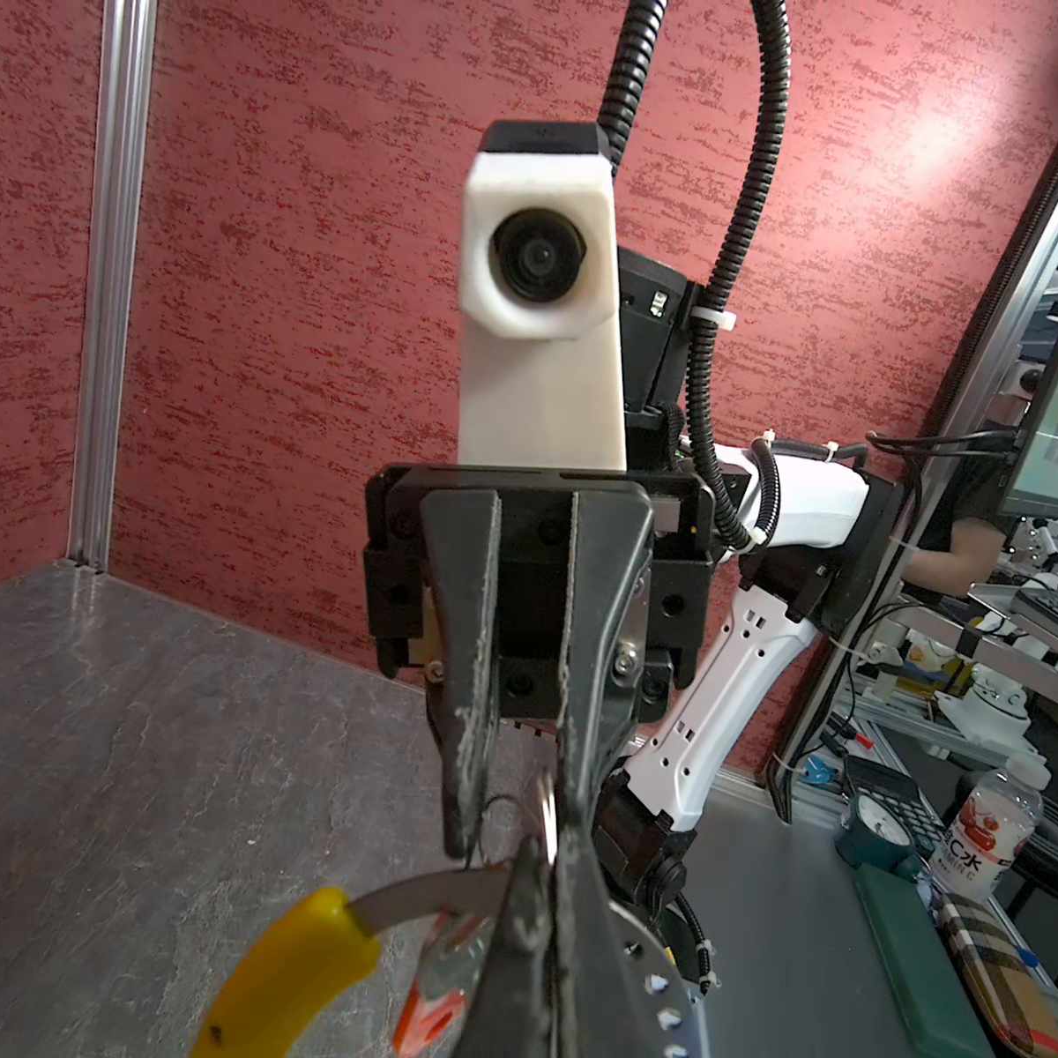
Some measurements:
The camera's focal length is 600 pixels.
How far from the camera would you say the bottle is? About 27.3 inches.
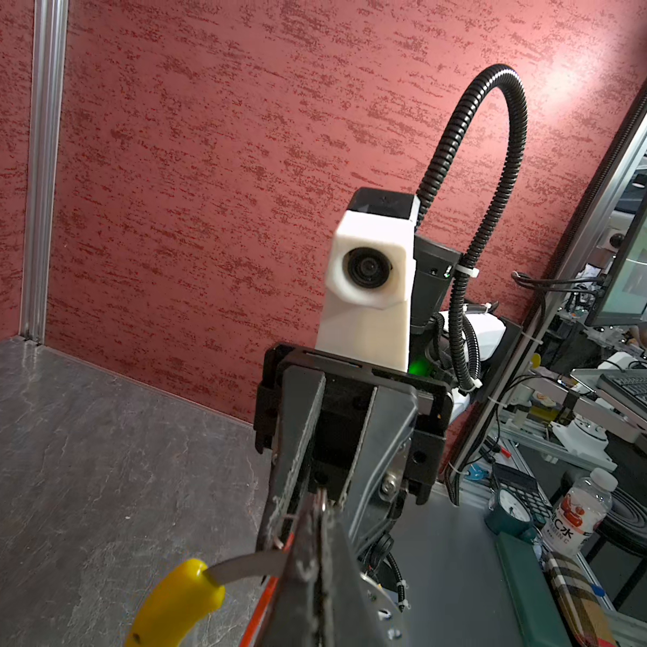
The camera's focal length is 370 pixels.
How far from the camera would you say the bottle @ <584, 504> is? About 27.4 inches.
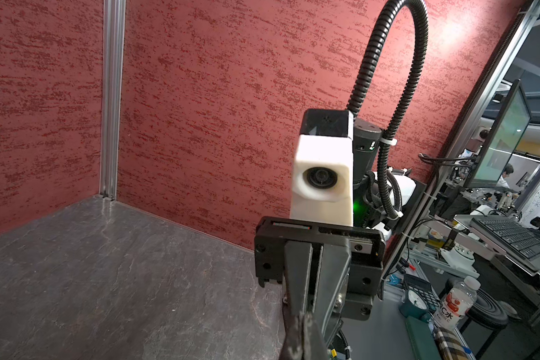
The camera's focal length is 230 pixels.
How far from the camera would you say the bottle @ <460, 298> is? About 28.3 inches.
